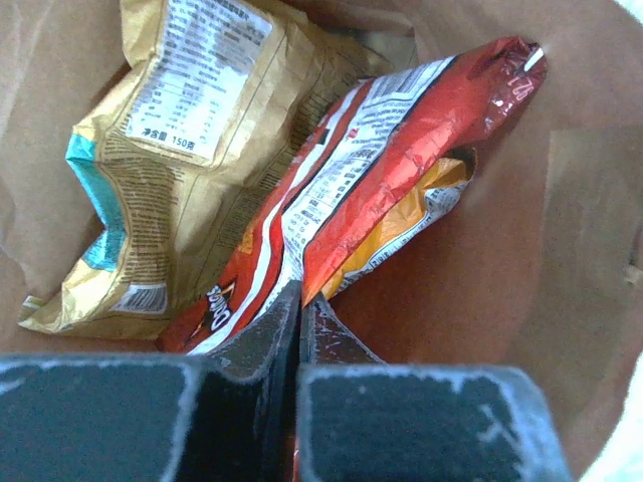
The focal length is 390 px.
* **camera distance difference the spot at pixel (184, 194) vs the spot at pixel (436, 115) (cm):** 15.5
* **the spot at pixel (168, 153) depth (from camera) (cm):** 23.9
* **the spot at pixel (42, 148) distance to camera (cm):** 21.2
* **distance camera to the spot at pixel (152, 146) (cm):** 23.1
